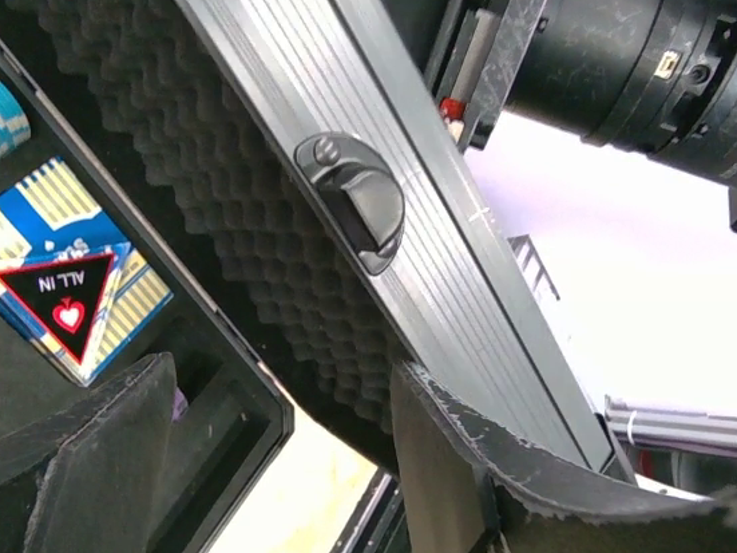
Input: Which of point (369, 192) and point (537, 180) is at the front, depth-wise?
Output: Closer: point (369, 192)
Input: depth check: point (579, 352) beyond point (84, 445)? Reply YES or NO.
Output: YES
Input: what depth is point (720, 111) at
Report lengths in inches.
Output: Maybe 7.3 in.
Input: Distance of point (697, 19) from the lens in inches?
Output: About 7.1 in from the camera.
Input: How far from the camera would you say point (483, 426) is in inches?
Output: Maybe 3.9 in.
